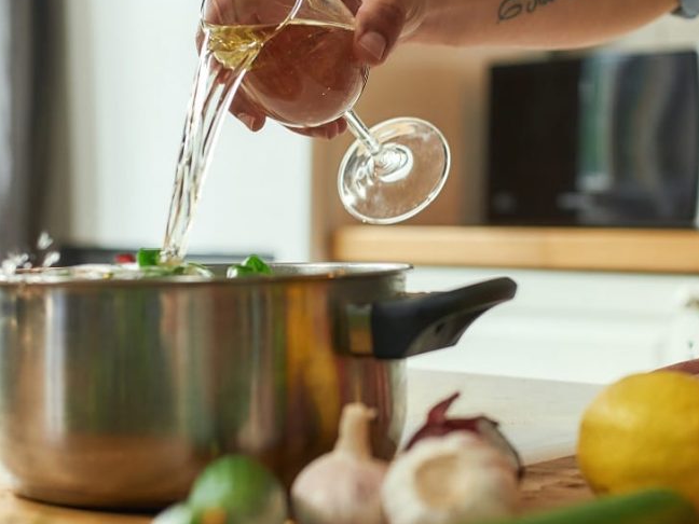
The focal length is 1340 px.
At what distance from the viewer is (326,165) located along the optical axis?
2.52 meters

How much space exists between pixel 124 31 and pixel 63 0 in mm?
197

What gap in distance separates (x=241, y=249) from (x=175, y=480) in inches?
76.5

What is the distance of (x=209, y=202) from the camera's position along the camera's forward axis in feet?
8.61

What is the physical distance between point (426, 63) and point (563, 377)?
2.72 ft

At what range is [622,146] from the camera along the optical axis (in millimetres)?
2459

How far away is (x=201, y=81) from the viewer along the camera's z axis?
944 mm

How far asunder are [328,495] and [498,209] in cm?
213

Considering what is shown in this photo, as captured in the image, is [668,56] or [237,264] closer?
[237,264]

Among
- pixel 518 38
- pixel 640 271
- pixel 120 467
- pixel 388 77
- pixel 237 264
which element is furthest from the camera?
pixel 388 77

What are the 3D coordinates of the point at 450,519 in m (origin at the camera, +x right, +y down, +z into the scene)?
(0.04, 0.10, 0.54)

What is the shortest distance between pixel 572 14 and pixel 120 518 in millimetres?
922

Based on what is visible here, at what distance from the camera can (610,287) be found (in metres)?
2.18

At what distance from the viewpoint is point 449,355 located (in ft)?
7.91

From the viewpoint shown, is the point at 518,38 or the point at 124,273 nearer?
the point at 124,273

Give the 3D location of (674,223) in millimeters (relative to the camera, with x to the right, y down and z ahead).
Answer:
(582, -69, 2407)

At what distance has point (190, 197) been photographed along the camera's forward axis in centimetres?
89

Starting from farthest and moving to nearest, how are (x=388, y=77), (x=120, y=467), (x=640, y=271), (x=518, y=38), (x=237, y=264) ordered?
(x=388, y=77), (x=640, y=271), (x=518, y=38), (x=237, y=264), (x=120, y=467)

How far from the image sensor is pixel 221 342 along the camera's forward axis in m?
0.63

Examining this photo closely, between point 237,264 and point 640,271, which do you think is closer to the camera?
point 237,264

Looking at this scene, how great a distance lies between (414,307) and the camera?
0.67 metres

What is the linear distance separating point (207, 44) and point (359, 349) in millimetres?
347

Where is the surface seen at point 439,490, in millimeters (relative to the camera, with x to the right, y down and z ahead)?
(38, 96, 560)
